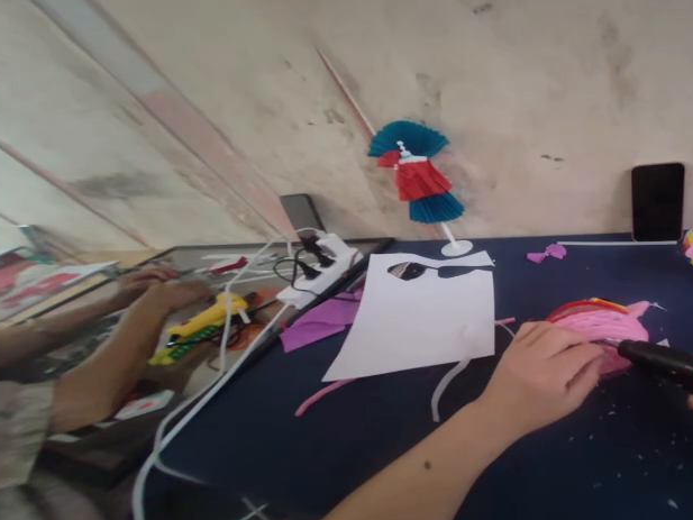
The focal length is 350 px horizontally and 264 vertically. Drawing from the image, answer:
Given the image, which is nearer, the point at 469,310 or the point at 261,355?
the point at 469,310

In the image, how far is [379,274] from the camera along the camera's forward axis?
641mm

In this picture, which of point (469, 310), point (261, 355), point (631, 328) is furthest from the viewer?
point (261, 355)

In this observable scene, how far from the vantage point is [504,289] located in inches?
19.45

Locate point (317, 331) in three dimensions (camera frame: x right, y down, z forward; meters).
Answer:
(-0.041, 0.147, 0.625)

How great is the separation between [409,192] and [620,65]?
1.205 ft

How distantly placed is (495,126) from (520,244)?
0.850 ft

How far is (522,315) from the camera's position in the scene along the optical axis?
42.5cm

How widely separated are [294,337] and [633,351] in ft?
1.701

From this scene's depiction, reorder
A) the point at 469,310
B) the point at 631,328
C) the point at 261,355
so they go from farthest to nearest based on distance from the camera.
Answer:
the point at 261,355 > the point at 469,310 > the point at 631,328

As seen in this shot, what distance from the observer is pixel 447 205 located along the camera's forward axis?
1.942ft

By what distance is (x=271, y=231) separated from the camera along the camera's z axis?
1054 mm

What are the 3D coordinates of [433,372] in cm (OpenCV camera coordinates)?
(9.1, 17.7, 41.7)

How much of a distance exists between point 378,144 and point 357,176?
0.500 ft

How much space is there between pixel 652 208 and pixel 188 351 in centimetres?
100.5

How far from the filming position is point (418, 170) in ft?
1.822

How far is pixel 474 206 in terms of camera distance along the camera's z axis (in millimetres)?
627

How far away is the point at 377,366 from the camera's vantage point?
460mm

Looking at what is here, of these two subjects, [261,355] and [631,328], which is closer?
[631,328]

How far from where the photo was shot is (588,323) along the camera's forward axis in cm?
25.2

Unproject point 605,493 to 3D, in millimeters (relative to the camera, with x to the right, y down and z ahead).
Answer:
(182, 244, 212)

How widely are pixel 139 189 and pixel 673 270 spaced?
1211 millimetres
